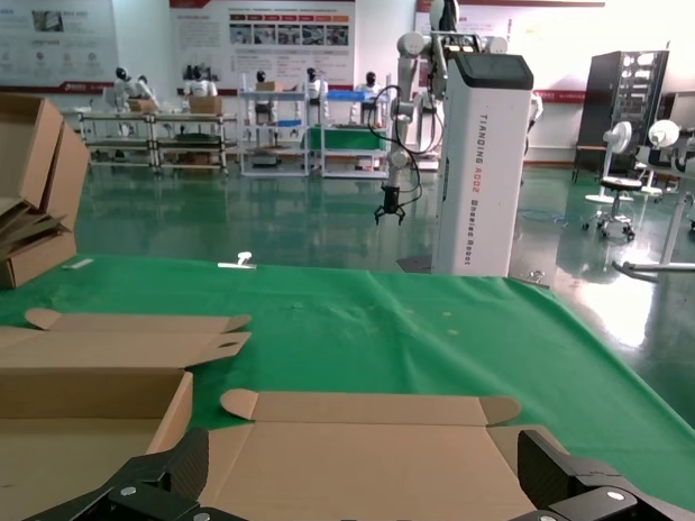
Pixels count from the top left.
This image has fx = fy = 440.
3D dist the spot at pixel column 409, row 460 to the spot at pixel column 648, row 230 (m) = 4.4
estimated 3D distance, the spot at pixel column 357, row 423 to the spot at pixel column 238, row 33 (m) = 6.1
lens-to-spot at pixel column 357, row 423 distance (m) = 0.4
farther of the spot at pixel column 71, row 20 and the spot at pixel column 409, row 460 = spot at pixel column 71, row 20
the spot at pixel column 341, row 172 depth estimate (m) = 5.7
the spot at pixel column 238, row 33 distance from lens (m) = 5.6
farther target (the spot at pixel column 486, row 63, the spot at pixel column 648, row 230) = spot at pixel column 648, row 230
